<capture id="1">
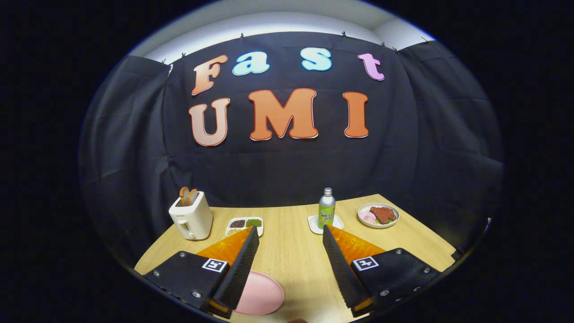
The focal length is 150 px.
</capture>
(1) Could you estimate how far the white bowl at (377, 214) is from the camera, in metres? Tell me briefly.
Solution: I'd say 0.517 m.
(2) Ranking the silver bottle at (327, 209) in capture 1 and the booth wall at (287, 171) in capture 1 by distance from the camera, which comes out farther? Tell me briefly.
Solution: Farther: the booth wall
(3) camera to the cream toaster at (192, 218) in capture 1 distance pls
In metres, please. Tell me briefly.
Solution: It's about 0.406 m away.
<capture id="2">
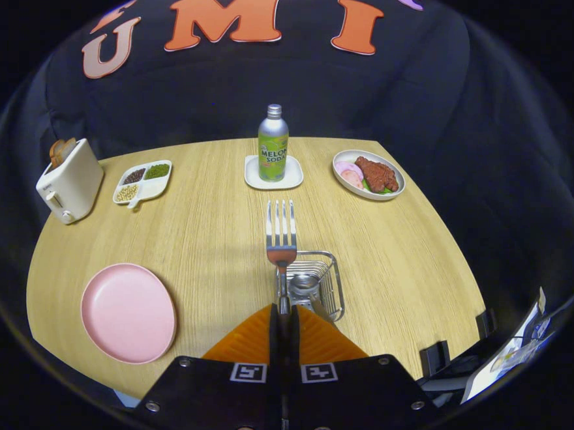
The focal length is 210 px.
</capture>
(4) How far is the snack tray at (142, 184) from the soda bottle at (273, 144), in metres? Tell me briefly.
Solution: Somewhere around 0.350 m.
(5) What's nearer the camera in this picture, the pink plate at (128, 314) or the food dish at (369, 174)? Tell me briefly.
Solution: Pretty sure it's the pink plate.
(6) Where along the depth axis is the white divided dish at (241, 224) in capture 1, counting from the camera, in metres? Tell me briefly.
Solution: Depth: 0.565 m.
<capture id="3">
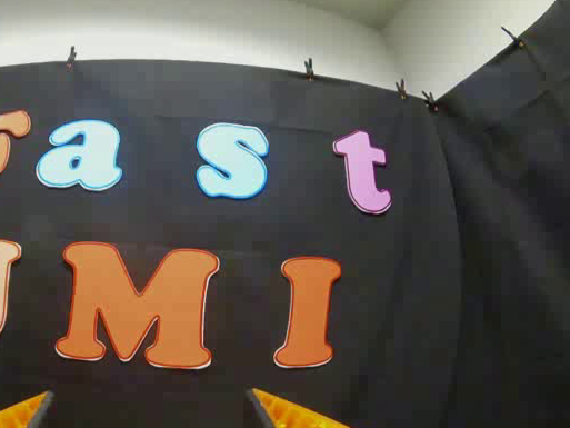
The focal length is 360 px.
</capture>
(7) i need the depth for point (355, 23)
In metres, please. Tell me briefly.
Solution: About 2.069 m.
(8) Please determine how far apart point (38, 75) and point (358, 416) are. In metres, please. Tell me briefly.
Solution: I'd say 1.523 m.
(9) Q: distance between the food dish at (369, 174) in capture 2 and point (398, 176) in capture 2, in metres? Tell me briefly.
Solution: Somewhere around 0.092 m.
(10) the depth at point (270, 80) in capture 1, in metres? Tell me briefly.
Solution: Roughly 0.662 m.
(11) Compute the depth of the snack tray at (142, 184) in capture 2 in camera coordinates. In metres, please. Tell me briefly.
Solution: Maybe 0.451 m.
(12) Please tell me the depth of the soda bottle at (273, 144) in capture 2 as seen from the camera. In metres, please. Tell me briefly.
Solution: It's roughly 0.408 m from the lens.
